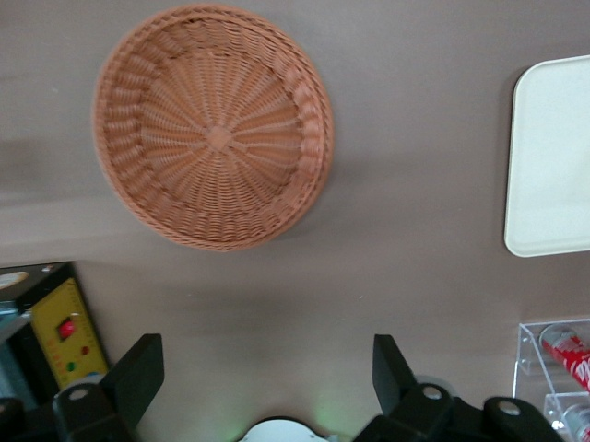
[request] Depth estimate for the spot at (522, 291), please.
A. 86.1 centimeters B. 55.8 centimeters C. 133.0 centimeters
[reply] B
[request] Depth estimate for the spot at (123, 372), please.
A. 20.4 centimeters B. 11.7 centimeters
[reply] B
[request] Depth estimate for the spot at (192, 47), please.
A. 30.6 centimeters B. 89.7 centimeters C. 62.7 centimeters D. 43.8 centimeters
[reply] D
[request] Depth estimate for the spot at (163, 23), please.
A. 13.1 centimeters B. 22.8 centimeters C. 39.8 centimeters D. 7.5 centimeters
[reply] C
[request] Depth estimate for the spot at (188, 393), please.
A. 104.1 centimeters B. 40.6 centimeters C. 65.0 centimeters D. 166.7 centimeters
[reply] C
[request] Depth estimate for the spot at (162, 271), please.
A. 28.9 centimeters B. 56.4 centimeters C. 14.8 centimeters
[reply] B
